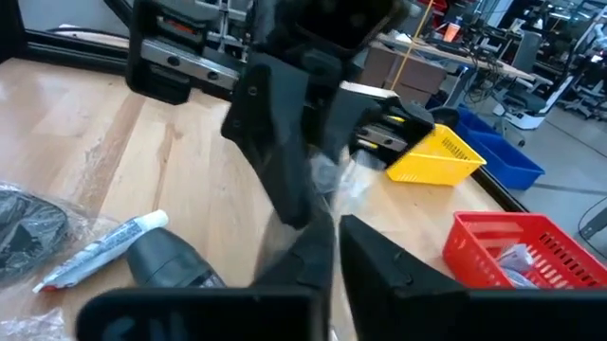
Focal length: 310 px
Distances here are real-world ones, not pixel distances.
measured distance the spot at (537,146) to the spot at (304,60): 376 cm.
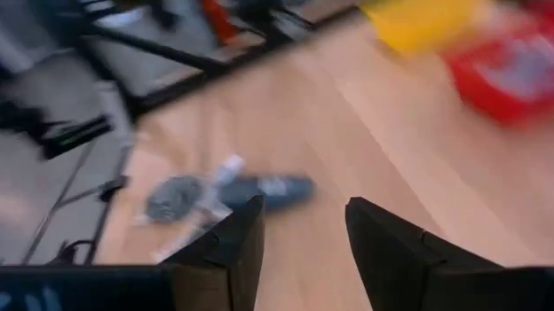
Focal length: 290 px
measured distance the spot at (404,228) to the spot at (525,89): 32 cm.
